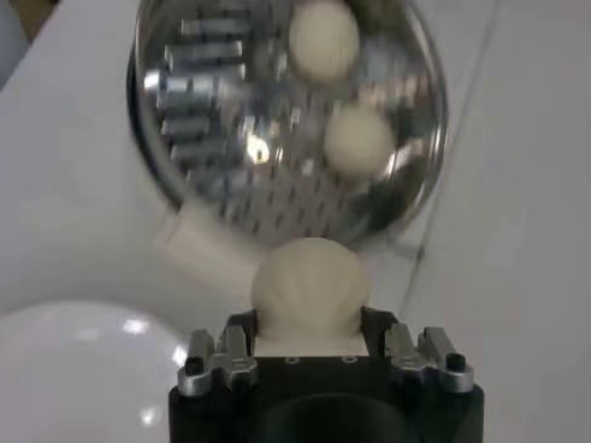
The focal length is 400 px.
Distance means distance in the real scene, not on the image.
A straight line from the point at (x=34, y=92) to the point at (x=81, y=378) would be 32.1 cm long.
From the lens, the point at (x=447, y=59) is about 71.5 cm away.
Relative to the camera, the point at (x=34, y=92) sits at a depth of 44.0 cm.
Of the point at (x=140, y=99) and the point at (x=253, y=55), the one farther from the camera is the point at (x=253, y=55).
